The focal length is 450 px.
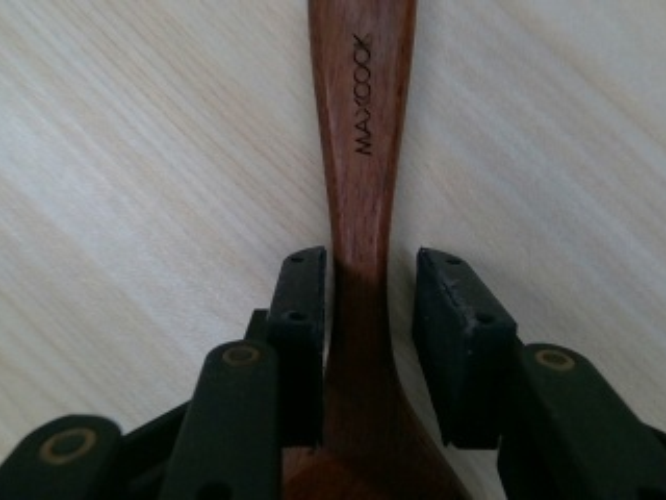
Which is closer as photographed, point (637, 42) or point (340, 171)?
point (340, 171)

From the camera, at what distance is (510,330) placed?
0.229 feet

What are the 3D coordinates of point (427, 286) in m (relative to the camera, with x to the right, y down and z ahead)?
(0.019, 0.007, 0.089)

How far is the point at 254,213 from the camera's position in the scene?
4.59 inches

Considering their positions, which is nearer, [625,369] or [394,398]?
[394,398]

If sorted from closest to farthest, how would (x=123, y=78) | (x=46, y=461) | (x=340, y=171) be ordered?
(x=46, y=461) < (x=340, y=171) < (x=123, y=78)

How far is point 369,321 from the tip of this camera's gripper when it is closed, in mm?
22

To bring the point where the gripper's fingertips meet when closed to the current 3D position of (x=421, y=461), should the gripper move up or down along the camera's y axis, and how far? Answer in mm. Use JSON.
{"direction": "down", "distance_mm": 35}

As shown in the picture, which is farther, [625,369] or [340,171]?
[625,369]

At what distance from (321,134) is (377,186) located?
16mm

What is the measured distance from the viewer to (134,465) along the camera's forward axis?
59 millimetres

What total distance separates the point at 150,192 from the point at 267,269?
36 mm

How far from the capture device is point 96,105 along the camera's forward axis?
114 millimetres

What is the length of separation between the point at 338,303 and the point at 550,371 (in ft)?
0.14

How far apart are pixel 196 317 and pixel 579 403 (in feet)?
0.30

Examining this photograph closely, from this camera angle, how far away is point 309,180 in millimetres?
116

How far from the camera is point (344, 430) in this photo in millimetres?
89

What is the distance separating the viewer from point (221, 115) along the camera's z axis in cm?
11.5

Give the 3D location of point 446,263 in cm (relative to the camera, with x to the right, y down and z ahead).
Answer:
(2.2, 0.3, 9.0)

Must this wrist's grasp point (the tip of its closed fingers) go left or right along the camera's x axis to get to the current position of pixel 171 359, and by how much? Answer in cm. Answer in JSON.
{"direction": "left", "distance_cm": 5.0}

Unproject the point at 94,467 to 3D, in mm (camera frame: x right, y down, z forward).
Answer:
(-27, 25, 50)

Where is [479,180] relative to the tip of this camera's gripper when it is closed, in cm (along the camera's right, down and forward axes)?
(3.1, -2.4, 0.4)

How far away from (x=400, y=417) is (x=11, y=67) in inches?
5.00

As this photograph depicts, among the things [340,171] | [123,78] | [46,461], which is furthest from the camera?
[123,78]

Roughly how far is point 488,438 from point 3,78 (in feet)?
0.46

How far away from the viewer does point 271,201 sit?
116 millimetres

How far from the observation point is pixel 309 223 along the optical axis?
11.7 cm
